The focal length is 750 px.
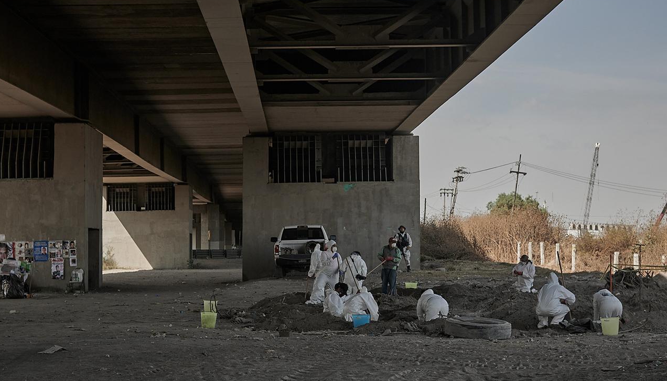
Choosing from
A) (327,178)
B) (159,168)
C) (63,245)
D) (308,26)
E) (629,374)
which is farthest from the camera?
(159,168)

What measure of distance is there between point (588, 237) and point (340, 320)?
2440cm

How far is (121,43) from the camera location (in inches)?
769

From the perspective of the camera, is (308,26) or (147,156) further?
(147,156)

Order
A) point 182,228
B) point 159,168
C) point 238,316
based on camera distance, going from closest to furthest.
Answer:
point 238,316
point 159,168
point 182,228

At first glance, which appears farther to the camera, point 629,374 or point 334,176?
point 334,176

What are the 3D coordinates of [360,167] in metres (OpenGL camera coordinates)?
(1.01, 0.83, -27.87)

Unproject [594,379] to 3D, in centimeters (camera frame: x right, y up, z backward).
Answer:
(270, -195, -757)

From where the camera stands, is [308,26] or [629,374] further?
[308,26]

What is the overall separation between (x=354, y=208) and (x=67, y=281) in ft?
33.4

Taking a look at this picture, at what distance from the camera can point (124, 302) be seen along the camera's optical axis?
19259mm

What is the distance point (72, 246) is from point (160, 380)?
15866mm

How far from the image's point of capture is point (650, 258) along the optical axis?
86.0ft

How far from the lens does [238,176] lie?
169 feet

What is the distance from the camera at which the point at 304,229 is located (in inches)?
1041

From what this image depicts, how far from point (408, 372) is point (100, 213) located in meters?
18.2

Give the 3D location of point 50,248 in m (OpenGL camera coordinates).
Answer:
(-8.48, -1.74, -22.57)

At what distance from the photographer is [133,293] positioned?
910 inches

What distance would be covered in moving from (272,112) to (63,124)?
6.36m

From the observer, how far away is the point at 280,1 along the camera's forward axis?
16.1 meters

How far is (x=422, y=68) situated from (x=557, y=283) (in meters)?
10.7

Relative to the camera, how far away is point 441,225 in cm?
4163

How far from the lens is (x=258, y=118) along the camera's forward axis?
24714 millimetres
